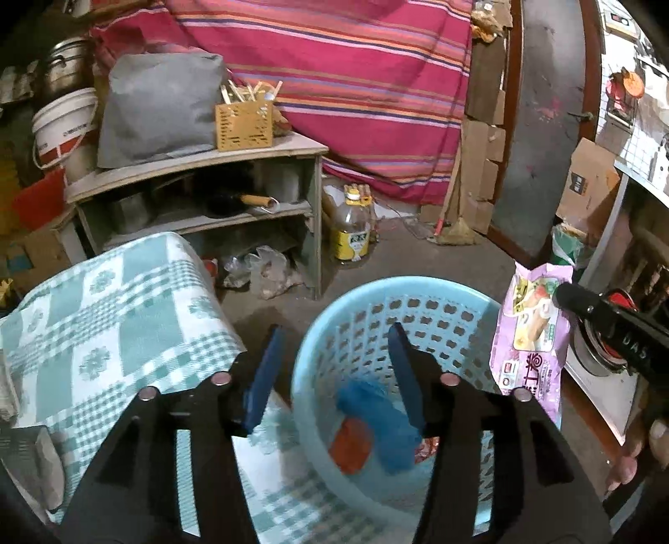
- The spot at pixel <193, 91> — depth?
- About 49.4 centimeters.
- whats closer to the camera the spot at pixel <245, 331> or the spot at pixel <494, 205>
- The spot at pixel <245, 331>.
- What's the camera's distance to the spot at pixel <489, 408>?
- About 6.2 centimeters.
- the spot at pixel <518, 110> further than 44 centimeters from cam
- Yes.
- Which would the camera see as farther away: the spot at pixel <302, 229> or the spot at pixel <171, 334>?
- The spot at pixel <302, 229>.
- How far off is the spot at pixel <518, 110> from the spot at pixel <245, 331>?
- About 175.9 centimeters.
